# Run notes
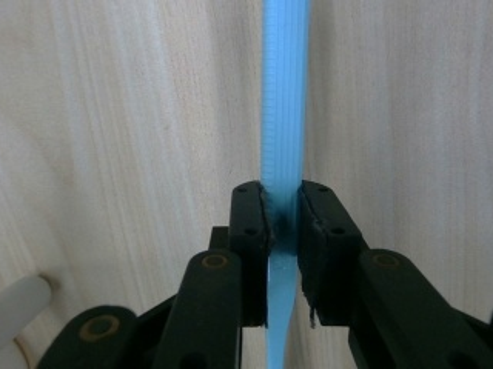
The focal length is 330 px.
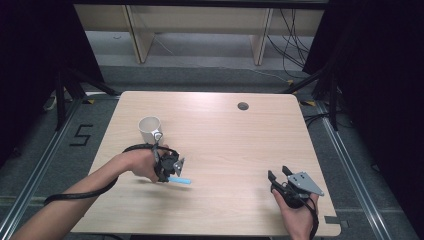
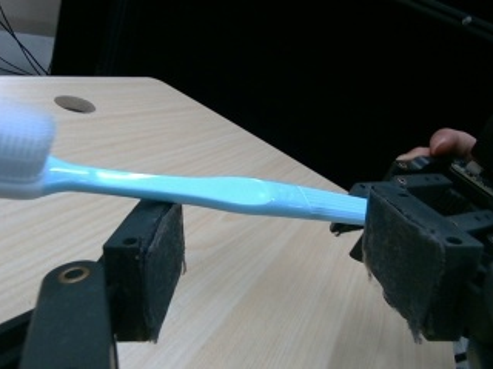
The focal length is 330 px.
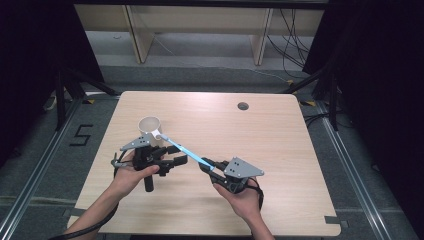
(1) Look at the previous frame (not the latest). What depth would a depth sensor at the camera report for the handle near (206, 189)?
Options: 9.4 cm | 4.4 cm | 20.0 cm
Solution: 9.4 cm
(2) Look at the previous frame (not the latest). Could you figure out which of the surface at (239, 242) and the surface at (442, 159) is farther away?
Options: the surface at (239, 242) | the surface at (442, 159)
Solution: the surface at (239, 242)
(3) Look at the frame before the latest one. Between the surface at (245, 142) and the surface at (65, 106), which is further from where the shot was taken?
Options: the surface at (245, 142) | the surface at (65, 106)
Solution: the surface at (245, 142)
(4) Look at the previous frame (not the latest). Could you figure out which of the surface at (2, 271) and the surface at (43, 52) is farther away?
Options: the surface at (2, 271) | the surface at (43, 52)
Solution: the surface at (43, 52)
